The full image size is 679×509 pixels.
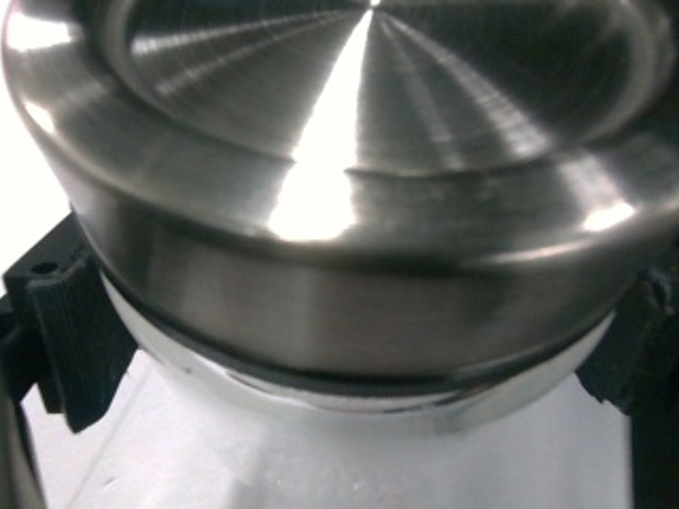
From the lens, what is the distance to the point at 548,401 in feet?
0.685

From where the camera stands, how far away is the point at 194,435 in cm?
17.9

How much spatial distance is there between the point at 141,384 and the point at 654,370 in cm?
17.6

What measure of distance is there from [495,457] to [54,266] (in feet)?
0.594

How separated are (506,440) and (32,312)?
0.608 ft

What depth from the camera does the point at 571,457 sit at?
0.645 ft

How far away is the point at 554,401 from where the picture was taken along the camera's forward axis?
0.687ft

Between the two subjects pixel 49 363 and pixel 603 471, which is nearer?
pixel 49 363

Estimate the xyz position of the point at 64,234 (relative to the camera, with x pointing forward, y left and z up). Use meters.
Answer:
(0.081, 0.051, 0.004)

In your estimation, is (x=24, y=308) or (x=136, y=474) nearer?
(x=24, y=308)

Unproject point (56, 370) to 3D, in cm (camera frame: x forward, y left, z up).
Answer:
(7.5, 4.8, -2.0)

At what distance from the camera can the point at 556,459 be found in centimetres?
19.5

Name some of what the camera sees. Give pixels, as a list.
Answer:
- bottle (368, 425)

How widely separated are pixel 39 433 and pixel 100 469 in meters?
0.029

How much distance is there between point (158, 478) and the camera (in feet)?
0.552

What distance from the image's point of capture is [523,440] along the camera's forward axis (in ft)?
0.648

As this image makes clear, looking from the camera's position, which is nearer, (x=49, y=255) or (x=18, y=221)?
(x=49, y=255)

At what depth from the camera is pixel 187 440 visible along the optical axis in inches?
6.98
